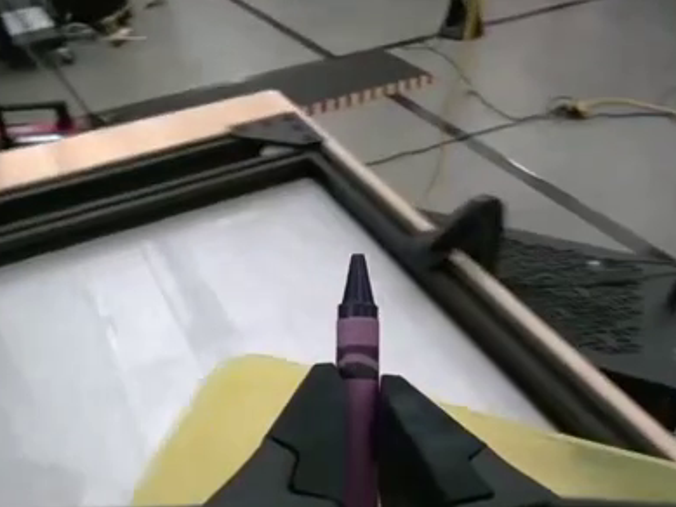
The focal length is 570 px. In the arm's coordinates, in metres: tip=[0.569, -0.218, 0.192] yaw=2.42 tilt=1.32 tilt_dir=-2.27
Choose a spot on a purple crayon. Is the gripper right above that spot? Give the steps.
Purple crayon: pixel (355, 363)
Where the gripper would land: (358, 399)
Error right in the image ~ -0.001 m
Error up in the image ~ 0.001 m
Image right, in the arm's axes = (cos(yaw), sin(yaw)) = (cos(2.42), sin(2.42)) = (-0.751, 0.661)
Image up, in the arm's axes = (-sin(yaw), cos(yaw)) = (-0.661, -0.751)
Move = error right * image right + error up * image up = -0.001 * (-0.751, 0.661) + 0.001 * (-0.661, -0.751) = (0.000, -0.001) m
Target = tip + move = (0.569, -0.218) + (0.000, -0.001) = (0.569, -0.219) m
Distance to move = sqrt(0.000**2 + (-0.001)**2) = 0.001 m
Lined up (within 0.02 m)? 0.001 < 0.02, so yes
